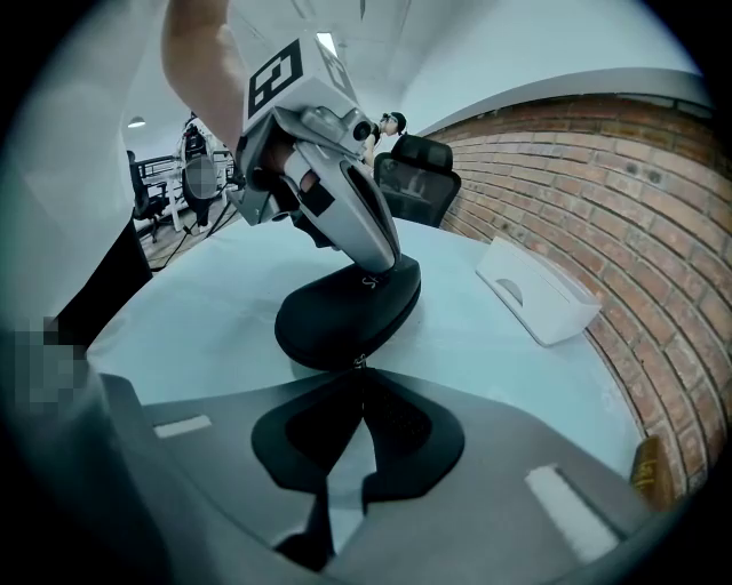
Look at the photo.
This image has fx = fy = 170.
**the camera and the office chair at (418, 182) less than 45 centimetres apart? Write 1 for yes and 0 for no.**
0

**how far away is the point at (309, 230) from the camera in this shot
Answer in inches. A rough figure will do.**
Close to 6 inches.

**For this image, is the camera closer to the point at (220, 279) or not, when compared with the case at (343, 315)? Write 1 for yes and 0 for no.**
0

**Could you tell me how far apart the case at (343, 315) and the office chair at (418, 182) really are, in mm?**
Roughly 1003 millimetres in a straight line.

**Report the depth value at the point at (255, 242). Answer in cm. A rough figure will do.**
Approximately 24 centimetres.

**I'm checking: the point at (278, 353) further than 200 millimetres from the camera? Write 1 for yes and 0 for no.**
0

